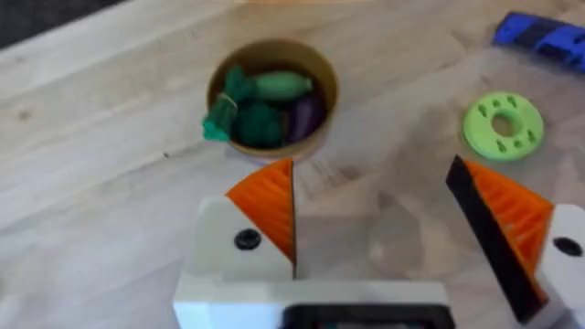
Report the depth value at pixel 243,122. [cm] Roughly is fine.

31

